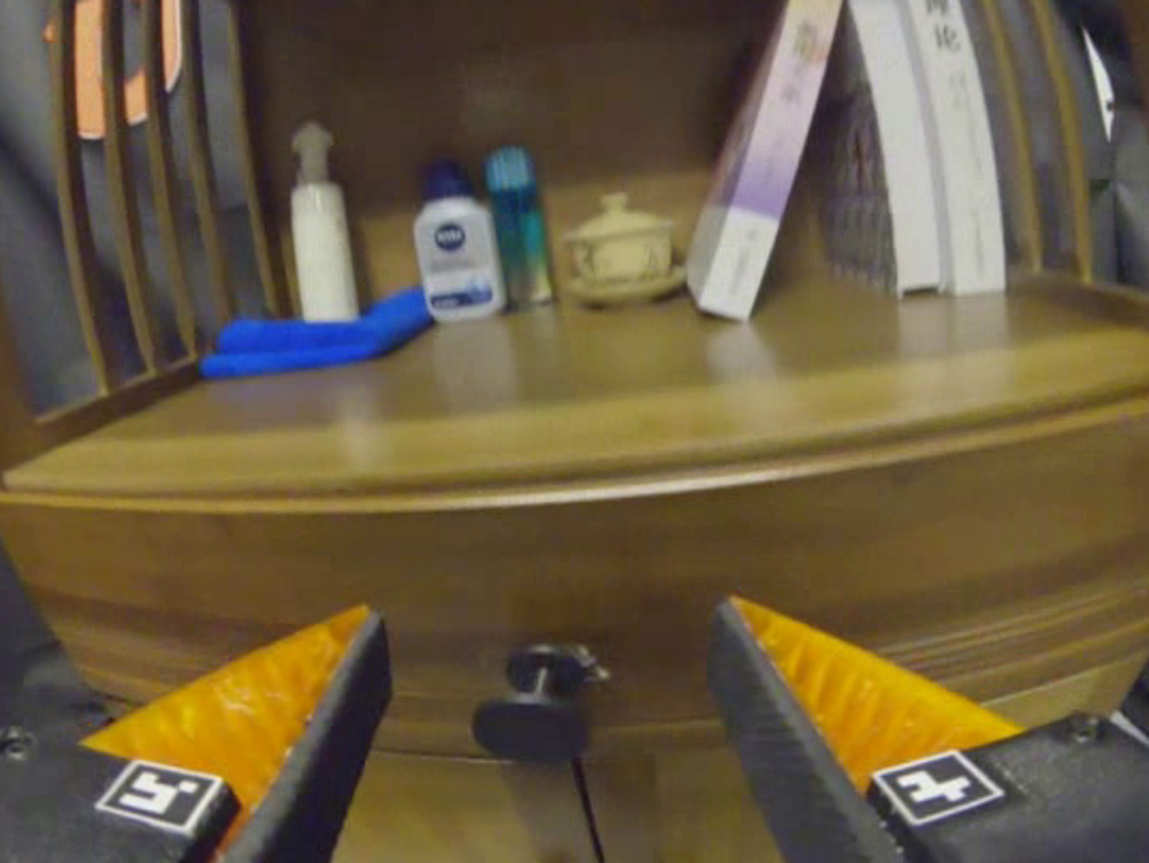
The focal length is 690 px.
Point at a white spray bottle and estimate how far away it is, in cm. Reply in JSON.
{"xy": [323, 227], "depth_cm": 54.5}
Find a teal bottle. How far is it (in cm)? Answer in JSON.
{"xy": [517, 227], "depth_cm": 55.8}
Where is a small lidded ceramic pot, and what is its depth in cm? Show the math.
Pixel: (622, 246)
Endpoints: (563, 257), (673, 240)
Span in the image = sqrt((673 - 563)**2 + (257 - 240)**2) = 111 px
Real span ~ 8.5 cm
Depth = focal length * real span / span in the image = 690 * 8.5 / 111 = 52.8 cm
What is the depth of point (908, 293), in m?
0.377
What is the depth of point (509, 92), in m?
0.551
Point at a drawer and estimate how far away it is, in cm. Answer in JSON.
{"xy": [622, 582], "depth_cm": 20.4}
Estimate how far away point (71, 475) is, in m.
0.247
